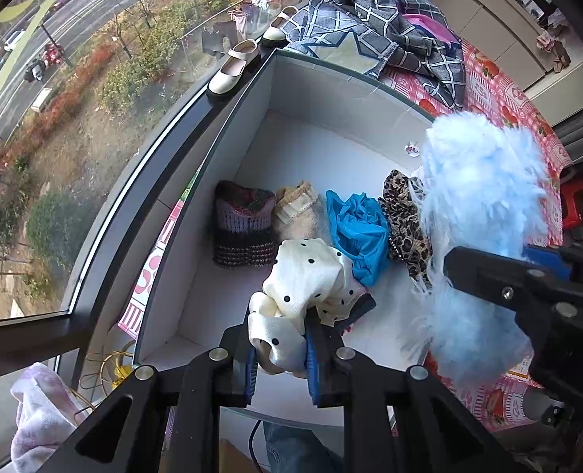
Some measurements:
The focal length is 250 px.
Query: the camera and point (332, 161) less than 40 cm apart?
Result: yes
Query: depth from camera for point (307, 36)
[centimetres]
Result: approx. 26.8 cm
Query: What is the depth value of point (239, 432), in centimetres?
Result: approx. 65.3 cm
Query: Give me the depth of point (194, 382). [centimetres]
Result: approx. 6.0 cm
